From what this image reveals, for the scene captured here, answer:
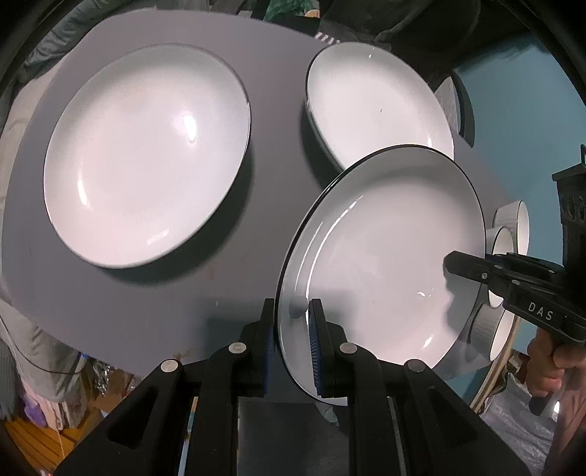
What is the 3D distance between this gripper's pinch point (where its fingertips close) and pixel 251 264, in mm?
53

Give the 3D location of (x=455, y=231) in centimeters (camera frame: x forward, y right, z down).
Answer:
(14.0, 12.6, -1.2)

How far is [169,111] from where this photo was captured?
132 millimetres

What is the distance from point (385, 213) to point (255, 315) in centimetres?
12.4

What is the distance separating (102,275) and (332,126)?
220 millimetres

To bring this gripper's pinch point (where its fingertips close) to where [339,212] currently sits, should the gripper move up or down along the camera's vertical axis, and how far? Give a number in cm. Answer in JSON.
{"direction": "up", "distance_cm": 5.3}

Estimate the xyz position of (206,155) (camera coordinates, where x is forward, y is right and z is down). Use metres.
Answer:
(0.138, -0.058, -0.062)

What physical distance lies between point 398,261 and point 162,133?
0.197 meters

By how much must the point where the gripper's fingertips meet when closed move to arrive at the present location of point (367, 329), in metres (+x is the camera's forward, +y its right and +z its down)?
(0.011, 0.052, 0.022)

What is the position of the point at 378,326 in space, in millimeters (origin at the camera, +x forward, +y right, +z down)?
(144, 61, 56)

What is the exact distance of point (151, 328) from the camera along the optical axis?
0.150 m

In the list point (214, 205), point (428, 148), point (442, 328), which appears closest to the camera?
point (428, 148)

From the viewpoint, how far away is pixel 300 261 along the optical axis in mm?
113

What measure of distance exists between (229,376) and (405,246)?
13.0cm

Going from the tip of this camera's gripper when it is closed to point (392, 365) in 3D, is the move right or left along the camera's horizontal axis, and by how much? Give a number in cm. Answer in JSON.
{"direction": "right", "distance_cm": 3.8}

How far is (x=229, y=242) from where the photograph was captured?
162mm

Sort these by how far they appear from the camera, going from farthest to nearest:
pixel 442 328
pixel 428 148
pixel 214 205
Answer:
pixel 442 328 → pixel 214 205 → pixel 428 148

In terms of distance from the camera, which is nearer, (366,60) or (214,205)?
(214,205)

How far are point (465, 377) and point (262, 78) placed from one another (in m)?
0.577

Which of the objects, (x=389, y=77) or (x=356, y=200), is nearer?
(x=356, y=200)

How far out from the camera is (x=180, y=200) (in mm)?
138

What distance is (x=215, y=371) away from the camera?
0.205 ft

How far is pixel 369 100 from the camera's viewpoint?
0.173m

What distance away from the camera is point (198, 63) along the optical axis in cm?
11.2

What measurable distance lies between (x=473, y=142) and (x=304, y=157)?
1.464 ft

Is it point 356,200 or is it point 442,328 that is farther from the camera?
point 442,328

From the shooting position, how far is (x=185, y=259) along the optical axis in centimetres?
15.4
